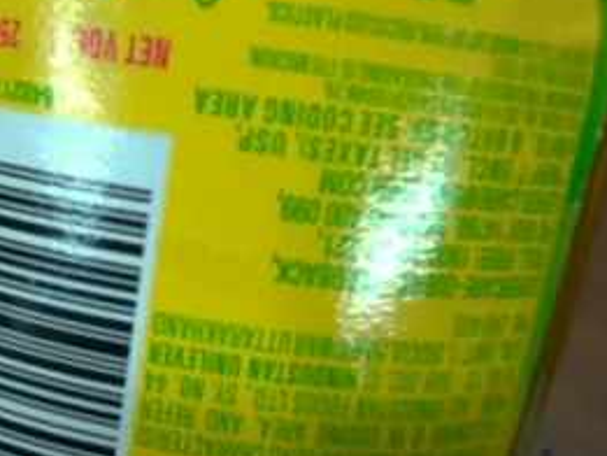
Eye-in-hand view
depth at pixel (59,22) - 2.0 inches
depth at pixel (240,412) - 2.2 inches
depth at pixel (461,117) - 2.3 inches
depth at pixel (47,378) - 2.1 inches
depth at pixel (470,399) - 2.5 inches
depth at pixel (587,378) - 13.2 inches
